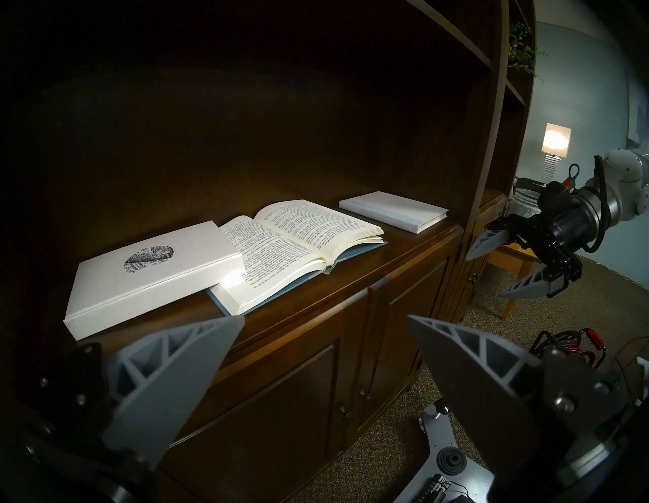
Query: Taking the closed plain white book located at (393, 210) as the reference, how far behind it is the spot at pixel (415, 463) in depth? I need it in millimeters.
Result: 101 millimeters
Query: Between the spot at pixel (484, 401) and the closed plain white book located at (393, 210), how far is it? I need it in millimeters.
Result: 612 millimeters
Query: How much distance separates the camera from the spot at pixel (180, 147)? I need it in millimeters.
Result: 389 millimeters
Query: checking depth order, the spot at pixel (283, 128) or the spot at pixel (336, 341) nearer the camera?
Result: the spot at pixel (336, 341)
